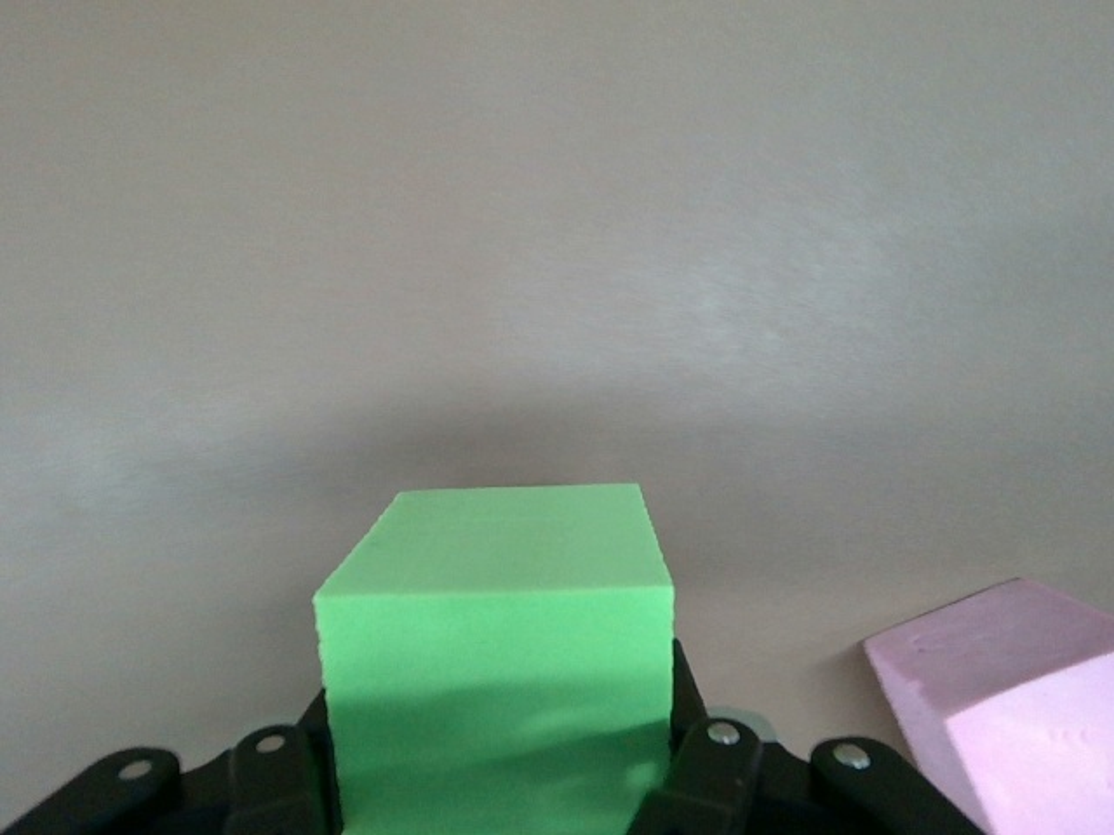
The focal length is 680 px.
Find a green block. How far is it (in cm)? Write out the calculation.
Position in the image: (496, 621)
Opposite edges: (322, 660), (671, 660)
Span in the image = 671 − 322 = 349 px
True span ≈ 6.0 cm
Depth = focal length × true span / span in the image = 680 × 6.0 / 349 = 11.7 cm
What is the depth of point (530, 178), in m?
0.245
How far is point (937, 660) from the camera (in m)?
0.219
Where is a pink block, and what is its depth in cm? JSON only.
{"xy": [996, 679], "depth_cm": 19.8}
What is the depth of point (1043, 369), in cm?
23.8
